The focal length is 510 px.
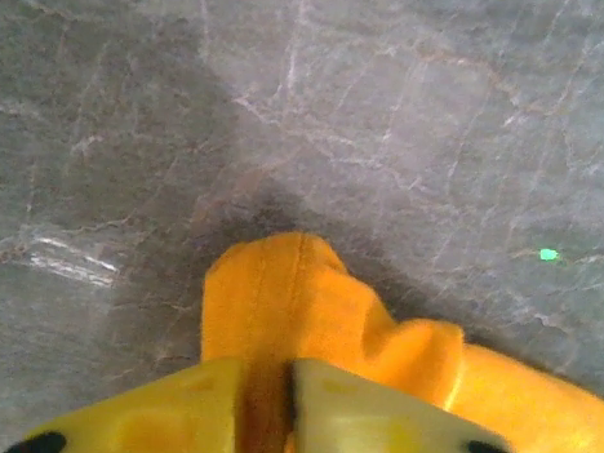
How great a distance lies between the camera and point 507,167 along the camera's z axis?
136 mm

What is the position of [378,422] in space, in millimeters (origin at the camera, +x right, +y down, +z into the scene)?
(11, 27, 74)

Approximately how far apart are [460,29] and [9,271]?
0.108 metres

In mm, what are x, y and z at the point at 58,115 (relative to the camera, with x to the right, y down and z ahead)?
(-44, -20, 88)

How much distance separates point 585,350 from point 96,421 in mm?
189

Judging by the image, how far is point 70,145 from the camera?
0.302 ft

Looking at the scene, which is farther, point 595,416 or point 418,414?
point 595,416

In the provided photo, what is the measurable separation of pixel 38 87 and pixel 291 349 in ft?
0.222

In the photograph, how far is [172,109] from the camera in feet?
0.314

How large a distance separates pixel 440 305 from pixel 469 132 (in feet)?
0.182

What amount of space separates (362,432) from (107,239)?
6.4 cm

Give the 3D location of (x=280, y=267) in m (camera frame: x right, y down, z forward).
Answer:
(-0.005, 0.009, 0.109)

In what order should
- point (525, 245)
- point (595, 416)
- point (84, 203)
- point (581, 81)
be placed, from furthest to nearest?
point (595, 416)
point (525, 245)
point (581, 81)
point (84, 203)

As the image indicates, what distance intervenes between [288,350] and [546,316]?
0.116 m

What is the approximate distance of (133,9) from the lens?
0.276ft

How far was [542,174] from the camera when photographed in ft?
0.468

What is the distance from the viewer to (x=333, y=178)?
0.118 metres

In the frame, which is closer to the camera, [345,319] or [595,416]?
[345,319]

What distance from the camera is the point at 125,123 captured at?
3.69 inches

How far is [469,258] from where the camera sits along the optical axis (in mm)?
149

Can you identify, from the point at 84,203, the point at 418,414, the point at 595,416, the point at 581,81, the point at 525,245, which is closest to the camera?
the point at 418,414

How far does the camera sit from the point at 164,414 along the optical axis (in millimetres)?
72

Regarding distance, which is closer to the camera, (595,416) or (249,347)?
(249,347)
